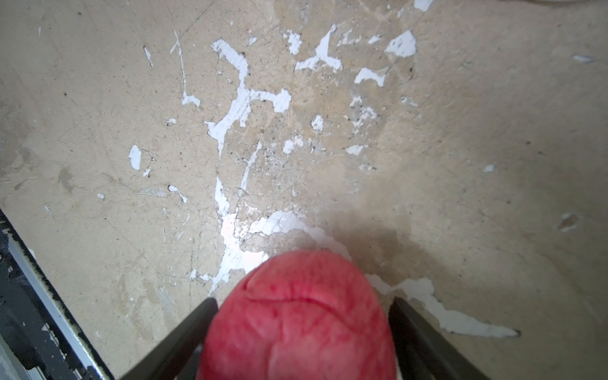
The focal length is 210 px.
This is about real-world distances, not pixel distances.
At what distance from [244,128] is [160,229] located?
90 mm

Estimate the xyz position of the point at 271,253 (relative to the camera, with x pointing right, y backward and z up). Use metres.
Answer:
(-0.019, -0.130, -0.036)

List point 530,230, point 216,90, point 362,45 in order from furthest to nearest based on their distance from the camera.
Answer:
point 216,90 → point 362,45 → point 530,230

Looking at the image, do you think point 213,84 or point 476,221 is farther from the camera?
point 213,84

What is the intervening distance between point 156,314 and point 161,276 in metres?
0.025

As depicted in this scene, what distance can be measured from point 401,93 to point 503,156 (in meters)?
0.056

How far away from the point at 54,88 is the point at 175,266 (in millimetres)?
188

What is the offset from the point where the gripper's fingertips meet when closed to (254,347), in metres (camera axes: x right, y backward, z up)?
(-0.014, 0.035, 0.009)

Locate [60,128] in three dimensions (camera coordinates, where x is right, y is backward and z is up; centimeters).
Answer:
(-20.6, -18.1, 4.8)

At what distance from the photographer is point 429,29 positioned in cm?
11.4

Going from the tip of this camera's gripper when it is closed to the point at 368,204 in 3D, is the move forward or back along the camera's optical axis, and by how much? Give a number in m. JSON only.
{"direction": "forward", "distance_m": 0.022}

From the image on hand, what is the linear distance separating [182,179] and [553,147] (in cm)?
20.7

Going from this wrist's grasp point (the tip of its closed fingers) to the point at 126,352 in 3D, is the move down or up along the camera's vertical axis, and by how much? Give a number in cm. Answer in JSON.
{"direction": "down", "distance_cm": 5.9}

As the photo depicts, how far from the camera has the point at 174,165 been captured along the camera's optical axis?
150mm

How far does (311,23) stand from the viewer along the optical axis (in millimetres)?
131

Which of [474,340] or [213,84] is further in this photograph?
[213,84]

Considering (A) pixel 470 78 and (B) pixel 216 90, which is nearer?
(A) pixel 470 78

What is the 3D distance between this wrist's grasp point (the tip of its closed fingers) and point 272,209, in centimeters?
5.7

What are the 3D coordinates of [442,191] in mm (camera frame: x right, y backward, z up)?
(72, -109, -1)

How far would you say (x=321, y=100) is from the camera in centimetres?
12.7

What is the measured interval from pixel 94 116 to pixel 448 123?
0.252 metres

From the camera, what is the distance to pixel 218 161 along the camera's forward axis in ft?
0.465

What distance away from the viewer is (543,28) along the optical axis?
0.333 ft

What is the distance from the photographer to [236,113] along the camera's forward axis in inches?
5.52

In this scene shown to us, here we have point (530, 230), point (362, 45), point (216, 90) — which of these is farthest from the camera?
point (216, 90)

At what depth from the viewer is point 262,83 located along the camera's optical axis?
137 millimetres

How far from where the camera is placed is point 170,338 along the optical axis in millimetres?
70
